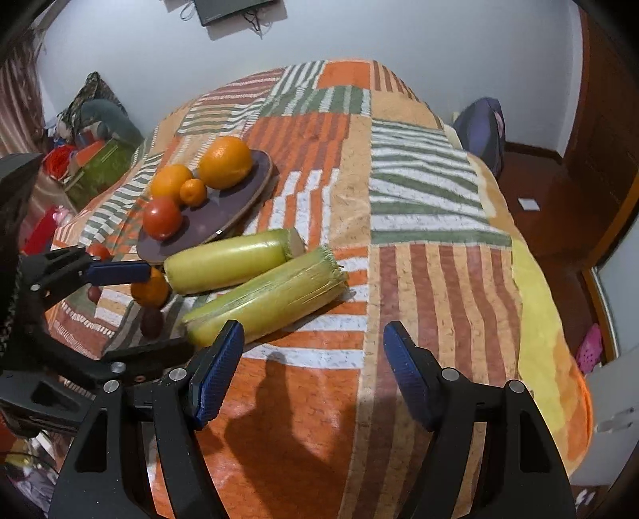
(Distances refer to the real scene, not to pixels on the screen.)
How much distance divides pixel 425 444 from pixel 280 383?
92 millimetres

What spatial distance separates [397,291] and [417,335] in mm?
34

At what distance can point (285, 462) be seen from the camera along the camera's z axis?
0.343 ft

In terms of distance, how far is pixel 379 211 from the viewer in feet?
0.64

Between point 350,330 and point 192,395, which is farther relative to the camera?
point 350,330

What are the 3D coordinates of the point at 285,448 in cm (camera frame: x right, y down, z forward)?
(-1.5, 10.3, 11.0)

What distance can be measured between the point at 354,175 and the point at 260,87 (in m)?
0.45

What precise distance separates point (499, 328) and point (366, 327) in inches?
3.68

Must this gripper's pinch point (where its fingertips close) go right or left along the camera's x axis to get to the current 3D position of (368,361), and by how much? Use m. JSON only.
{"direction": "right", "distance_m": 0.031}

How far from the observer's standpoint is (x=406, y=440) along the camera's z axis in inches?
3.88

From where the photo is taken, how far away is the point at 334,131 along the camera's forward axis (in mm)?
335

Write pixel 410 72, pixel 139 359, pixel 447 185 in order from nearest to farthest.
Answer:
pixel 139 359 → pixel 447 185 → pixel 410 72

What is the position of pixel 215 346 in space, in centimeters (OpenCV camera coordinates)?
(-4.0, 3.3, 9.2)

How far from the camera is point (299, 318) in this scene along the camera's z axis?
0.535 ft

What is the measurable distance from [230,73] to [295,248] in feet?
4.42

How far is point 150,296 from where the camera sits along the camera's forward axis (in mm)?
175

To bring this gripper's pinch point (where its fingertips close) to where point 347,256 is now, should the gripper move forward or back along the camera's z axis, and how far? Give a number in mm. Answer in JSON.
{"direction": "forward", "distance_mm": 58}

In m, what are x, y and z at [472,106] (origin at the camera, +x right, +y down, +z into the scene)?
(0.842, -0.836, 0.896)

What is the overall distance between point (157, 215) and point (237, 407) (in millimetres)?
209

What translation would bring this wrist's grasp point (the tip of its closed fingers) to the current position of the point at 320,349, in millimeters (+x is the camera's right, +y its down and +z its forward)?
(4, 16, 17)

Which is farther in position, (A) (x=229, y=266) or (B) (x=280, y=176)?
(B) (x=280, y=176)

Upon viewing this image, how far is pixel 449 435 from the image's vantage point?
46mm

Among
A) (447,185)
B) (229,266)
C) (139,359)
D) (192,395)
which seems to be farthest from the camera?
(447,185)

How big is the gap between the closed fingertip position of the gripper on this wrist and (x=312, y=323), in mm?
30

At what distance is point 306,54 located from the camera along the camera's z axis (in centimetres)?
89.7

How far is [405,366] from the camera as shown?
84 mm

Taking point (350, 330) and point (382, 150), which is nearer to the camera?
point (350, 330)
